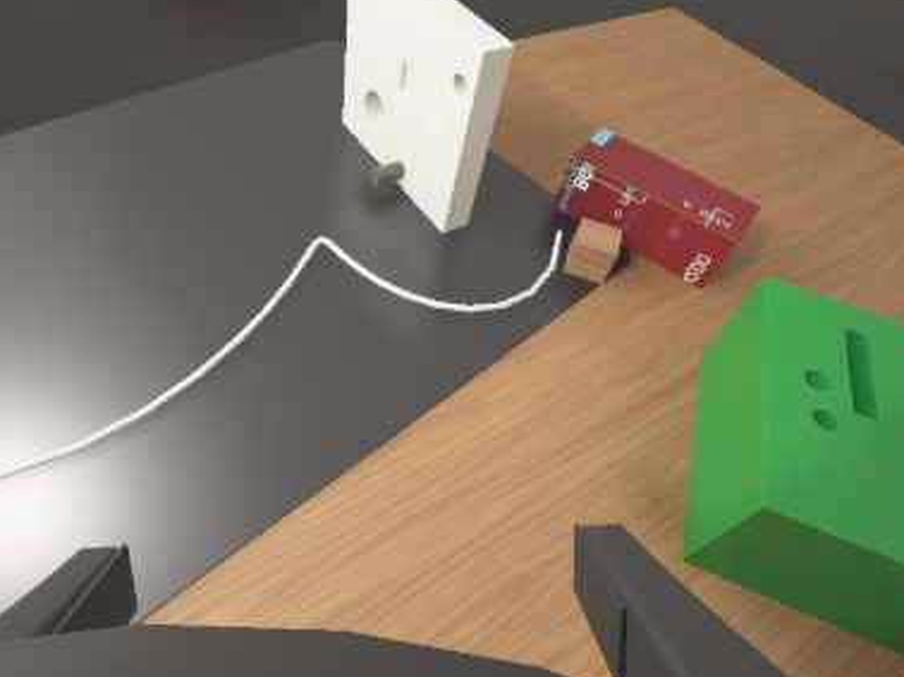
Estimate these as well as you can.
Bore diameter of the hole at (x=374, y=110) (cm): 3.1
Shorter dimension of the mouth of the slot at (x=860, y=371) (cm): 1.2
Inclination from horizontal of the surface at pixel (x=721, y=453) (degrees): 90
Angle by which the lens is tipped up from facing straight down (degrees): 39
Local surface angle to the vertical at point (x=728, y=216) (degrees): 90
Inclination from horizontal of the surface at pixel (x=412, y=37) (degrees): 90
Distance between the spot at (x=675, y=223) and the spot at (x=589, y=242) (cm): 6.8
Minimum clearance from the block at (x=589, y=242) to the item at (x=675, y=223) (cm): 2.3
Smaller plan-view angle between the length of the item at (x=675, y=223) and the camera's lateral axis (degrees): 36
